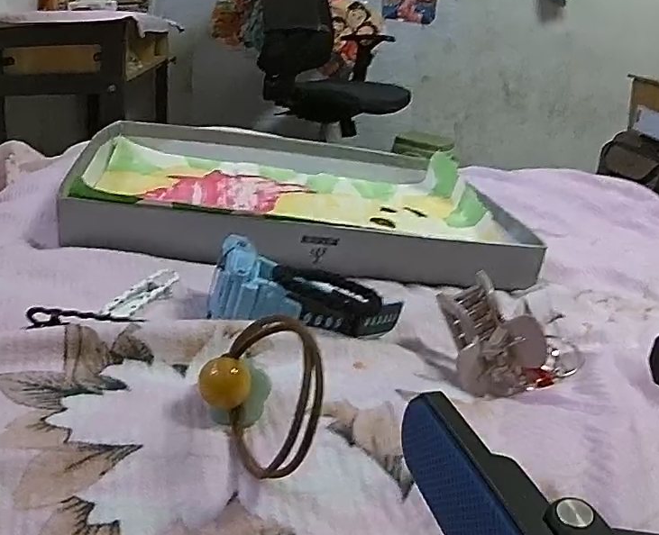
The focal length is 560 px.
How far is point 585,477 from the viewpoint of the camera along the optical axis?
187mm

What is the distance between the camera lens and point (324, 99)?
1.886 meters

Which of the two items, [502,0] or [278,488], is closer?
[278,488]

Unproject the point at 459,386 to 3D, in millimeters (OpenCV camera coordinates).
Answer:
(65, 57, 262)

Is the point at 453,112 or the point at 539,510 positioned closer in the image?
the point at 539,510

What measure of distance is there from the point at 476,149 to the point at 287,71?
1.043m

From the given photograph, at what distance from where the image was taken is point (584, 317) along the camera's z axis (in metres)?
0.366

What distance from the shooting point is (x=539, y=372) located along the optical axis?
0.922 ft

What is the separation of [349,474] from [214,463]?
0.044 meters

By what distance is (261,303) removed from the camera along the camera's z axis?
0.252 meters

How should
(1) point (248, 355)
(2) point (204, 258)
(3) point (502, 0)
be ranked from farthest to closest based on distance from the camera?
(3) point (502, 0)
(2) point (204, 258)
(1) point (248, 355)

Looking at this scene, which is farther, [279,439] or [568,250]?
[568,250]

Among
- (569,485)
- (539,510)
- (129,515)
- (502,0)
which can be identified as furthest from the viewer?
(502,0)

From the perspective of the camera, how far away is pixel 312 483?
0.168 m

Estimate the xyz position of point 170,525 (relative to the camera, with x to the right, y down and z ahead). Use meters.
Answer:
(-0.043, 0.077, 0.147)

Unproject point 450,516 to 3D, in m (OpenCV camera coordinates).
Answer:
(0.024, 0.045, 0.094)

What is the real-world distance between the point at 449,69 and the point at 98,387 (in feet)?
8.132

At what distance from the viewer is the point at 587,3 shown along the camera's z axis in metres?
2.358

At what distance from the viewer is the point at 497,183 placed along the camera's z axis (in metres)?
0.744

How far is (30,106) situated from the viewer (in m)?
1.240

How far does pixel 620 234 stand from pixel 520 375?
40.4 centimetres

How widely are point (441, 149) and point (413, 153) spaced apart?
0.122 m

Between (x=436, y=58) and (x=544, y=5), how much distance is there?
65.3 centimetres
